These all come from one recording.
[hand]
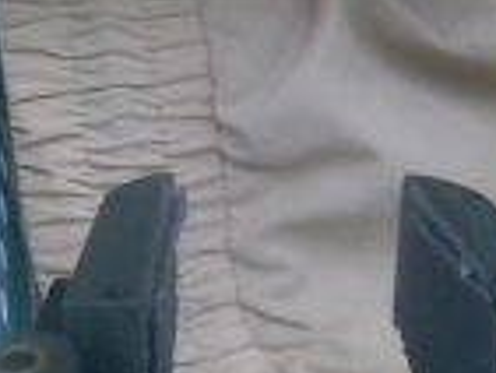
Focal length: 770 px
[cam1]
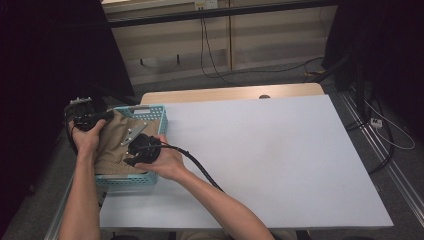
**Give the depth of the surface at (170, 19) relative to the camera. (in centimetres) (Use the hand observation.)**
19

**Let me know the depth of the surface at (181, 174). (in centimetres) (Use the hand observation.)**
18

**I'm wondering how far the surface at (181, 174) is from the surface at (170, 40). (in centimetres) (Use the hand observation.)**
3

